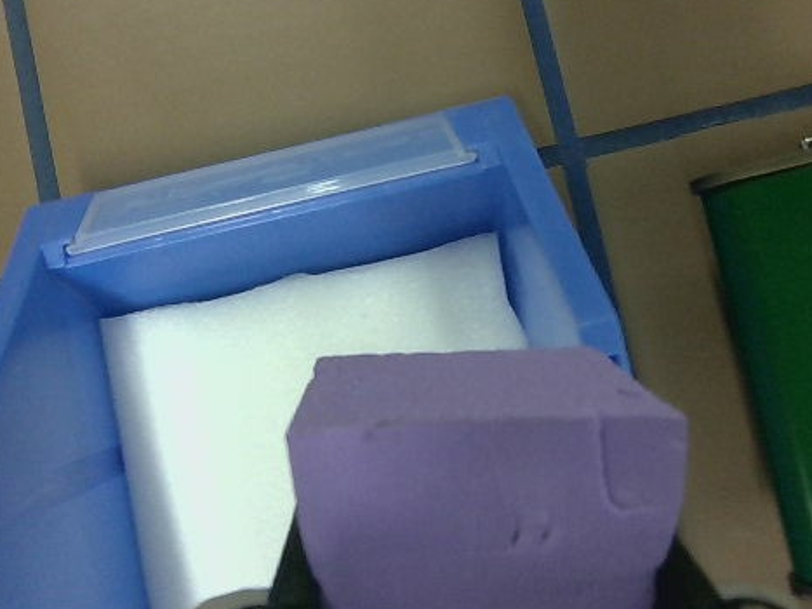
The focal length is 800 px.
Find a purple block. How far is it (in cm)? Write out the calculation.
Location: (492, 495)
Edge pixels: (298, 508), (678, 508)
Size in pixels = 678 - 298 = 380 px
Actual size ≈ 5.8 cm
Depth = focal length * actual size / size in pixels = 800 * 5.8 / 380 = 12.2 cm
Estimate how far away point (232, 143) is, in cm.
36.2
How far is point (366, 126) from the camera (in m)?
0.36
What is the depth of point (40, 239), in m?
0.31
